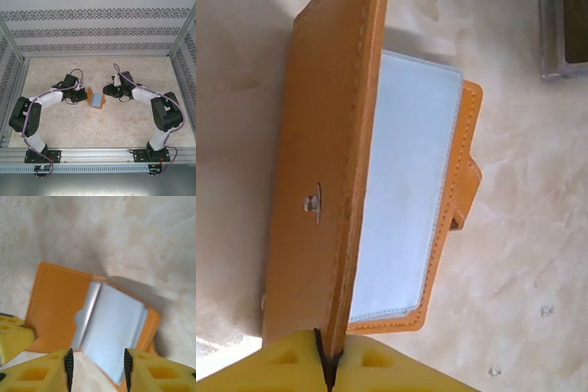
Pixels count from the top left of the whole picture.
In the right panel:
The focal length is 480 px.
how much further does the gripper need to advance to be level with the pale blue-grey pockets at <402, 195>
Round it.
About 8 centimetres along the axis.
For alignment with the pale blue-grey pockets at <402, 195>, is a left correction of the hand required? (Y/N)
N
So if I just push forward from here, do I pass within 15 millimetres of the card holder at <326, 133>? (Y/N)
N
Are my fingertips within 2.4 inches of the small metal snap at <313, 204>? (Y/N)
Y
